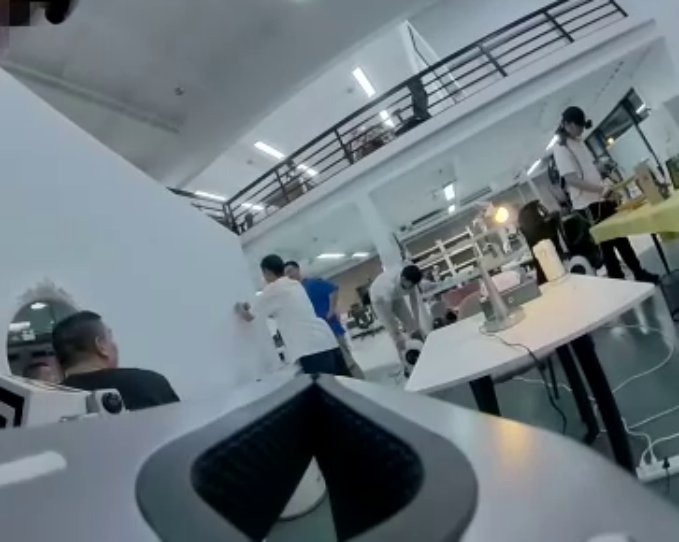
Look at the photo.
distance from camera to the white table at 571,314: 65.9 centimeters
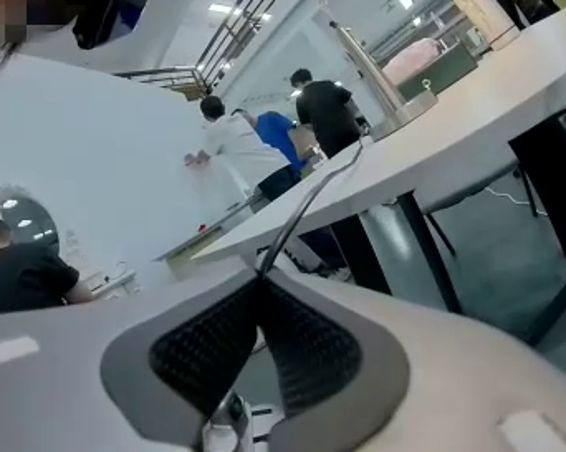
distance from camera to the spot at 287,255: 167.9 centimeters
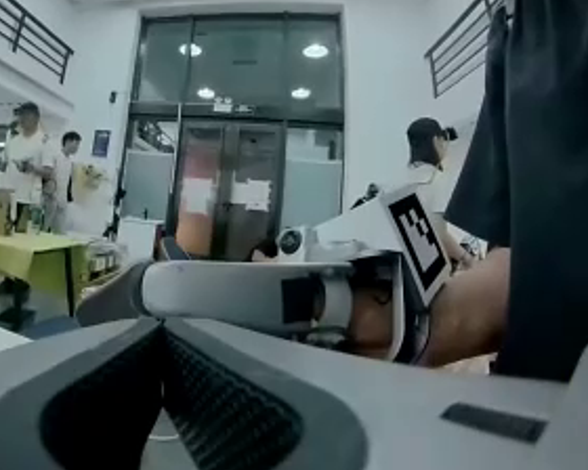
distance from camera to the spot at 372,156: 475.5 centimeters
